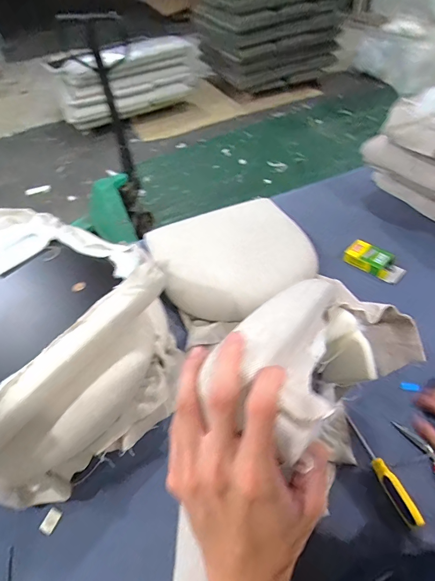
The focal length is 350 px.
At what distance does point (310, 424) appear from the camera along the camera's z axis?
22.6cm

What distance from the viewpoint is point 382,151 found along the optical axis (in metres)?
1.06

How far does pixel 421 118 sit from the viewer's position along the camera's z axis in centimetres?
90.6

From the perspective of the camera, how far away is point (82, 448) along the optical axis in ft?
1.95

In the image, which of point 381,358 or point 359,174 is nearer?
point 381,358

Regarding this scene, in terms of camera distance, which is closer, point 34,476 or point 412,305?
point 34,476

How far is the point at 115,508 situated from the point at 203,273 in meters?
0.55

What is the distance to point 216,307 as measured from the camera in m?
0.90

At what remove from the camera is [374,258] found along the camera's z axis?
982mm

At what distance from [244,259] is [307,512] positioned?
744 mm

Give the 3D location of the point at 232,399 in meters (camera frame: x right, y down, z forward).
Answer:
(0.009, 0.067, 0.215)

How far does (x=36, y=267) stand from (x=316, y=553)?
0.77 metres

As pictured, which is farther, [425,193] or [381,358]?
[425,193]

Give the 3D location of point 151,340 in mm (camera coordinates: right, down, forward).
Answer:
(-135, 101, 710)

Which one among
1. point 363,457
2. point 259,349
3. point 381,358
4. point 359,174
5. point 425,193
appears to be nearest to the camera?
point 259,349

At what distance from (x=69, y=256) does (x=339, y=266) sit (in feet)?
2.38

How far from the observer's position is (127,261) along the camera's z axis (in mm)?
661

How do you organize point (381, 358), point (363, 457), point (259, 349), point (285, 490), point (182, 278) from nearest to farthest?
point (285, 490)
point (259, 349)
point (381, 358)
point (363, 457)
point (182, 278)

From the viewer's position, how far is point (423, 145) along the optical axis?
0.92 meters

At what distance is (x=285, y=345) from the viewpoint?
0.30m

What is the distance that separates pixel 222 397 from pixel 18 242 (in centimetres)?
72.8

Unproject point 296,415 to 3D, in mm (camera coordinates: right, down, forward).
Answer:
(52, 82, 227)

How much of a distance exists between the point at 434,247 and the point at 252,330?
0.99 m
